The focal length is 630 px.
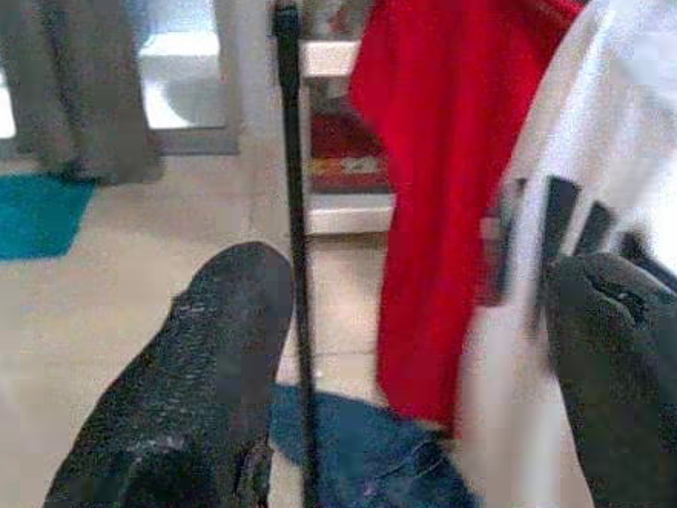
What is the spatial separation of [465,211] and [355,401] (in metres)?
0.490

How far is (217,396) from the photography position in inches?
2.64

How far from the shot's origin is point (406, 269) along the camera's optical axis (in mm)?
773

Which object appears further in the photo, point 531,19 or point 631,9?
point 531,19

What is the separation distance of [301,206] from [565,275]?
541mm

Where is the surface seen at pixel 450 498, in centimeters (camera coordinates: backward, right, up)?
(-89.4, 16.0, -34.9)

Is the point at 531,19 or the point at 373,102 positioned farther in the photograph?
the point at 373,102

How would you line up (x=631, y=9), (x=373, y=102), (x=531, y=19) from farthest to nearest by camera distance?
(x=373, y=102) → (x=531, y=19) → (x=631, y=9)

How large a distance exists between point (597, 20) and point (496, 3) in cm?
18.3

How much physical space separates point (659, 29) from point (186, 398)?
351 mm

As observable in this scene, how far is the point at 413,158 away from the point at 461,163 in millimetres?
58

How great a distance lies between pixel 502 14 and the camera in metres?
0.523

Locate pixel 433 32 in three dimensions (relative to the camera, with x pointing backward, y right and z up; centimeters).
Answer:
(-57.8, 9.0, 20.9)

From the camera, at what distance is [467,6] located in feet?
1.778

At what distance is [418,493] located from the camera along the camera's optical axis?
89.7cm

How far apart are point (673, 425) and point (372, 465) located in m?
0.918

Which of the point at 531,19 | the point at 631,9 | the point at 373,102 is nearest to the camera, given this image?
the point at 631,9

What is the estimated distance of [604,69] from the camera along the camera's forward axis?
13.96 inches

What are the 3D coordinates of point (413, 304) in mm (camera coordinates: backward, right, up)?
(-799, 97, -65)

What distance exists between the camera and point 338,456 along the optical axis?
0.940 metres

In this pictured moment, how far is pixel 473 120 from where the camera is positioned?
1.924 feet

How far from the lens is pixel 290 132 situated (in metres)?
0.567
